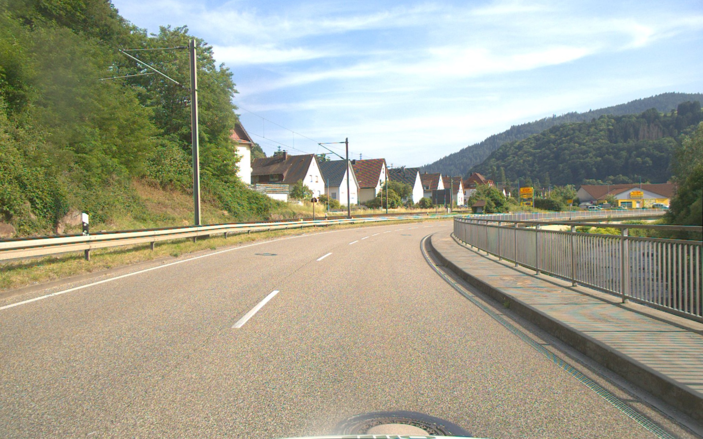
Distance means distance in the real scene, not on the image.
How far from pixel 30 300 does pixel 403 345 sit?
6482 millimetres

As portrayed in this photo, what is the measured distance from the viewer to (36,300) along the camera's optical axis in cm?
980

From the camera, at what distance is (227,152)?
5040 centimetres

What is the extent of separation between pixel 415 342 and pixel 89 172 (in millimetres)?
28657

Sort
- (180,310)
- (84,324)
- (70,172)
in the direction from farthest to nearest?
(70,172)
(180,310)
(84,324)

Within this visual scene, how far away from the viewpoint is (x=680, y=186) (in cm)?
6210

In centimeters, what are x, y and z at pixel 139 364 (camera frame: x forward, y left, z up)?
(589, 217, -141)

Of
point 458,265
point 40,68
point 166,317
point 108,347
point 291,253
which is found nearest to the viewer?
point 108,347

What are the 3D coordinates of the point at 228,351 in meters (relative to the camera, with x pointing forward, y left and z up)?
(6.48, 1.42, -1.42)

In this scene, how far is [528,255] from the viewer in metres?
14.8

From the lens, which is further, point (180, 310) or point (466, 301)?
point (466, 301)

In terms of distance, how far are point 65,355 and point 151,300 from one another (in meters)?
3.93

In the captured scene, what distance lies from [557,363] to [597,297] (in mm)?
3925

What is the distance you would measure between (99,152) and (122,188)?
3.02 m

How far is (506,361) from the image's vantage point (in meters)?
6.29

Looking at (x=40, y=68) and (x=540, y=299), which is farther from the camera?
(x=40, y=68)

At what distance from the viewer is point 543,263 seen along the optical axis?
44.4ft

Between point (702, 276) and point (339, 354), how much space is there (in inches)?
179

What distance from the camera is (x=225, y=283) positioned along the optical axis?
12.6 m

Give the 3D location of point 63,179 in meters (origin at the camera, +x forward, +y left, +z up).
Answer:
(27.16, 13.50, 1.62)

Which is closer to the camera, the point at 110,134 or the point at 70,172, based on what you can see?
the point at 70,172

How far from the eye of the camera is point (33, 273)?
11.3 meters

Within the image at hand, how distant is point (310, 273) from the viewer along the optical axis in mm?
15212
